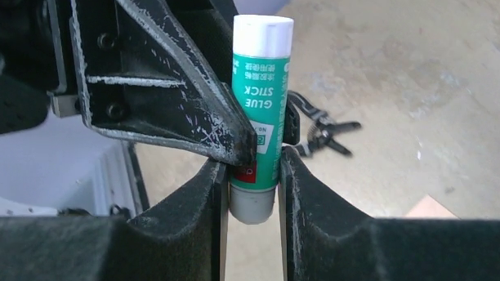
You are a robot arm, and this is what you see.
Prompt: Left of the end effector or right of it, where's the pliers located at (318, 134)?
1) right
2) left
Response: 1) right

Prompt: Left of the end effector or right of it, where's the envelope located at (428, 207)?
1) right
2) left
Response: 1) right

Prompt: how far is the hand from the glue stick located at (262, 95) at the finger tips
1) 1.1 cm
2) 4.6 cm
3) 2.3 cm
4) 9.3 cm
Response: 2) 4.6 cm

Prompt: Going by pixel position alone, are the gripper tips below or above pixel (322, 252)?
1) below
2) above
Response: 2) above

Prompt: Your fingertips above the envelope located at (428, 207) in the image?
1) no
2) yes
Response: 2) yes

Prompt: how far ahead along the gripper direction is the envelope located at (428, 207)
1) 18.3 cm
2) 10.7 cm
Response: 2) 10.7 cm

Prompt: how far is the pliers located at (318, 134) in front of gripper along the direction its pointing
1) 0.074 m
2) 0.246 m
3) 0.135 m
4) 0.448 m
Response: 2) 0.246 m

